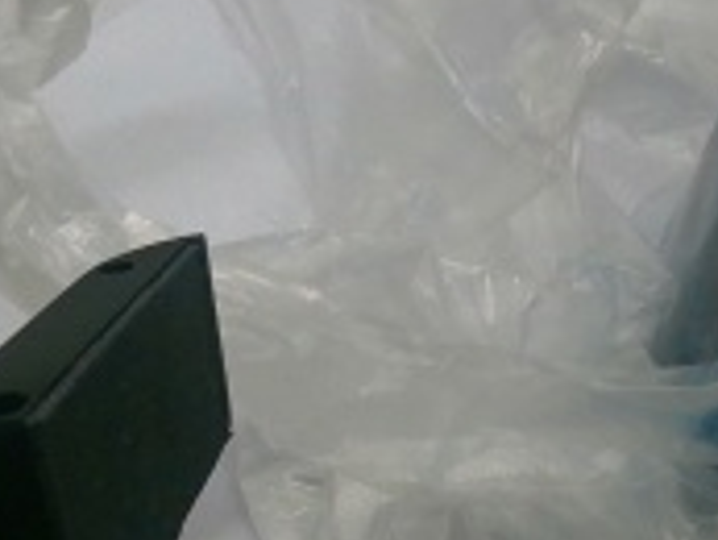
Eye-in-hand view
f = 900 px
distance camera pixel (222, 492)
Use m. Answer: 0.189 m
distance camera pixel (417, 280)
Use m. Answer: 0.216 m
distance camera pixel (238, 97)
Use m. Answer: 0.271 m
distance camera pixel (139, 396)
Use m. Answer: 0.090 m
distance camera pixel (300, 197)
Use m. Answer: 0.248 m
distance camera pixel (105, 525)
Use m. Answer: 0.083 m
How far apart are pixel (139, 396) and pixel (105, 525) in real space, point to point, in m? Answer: 0.013 m
